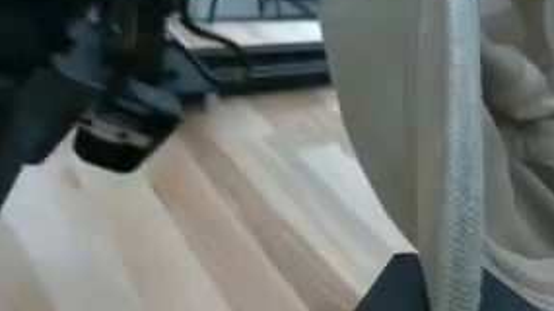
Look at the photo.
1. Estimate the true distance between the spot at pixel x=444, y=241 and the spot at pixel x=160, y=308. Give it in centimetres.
~31.8 cm
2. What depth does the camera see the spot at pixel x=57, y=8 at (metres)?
~0.289 m
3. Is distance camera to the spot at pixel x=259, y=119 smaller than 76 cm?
yes
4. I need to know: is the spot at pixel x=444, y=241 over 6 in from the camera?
no
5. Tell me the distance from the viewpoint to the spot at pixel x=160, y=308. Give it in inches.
~14.9 in
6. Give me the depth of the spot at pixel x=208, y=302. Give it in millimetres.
~386 mm
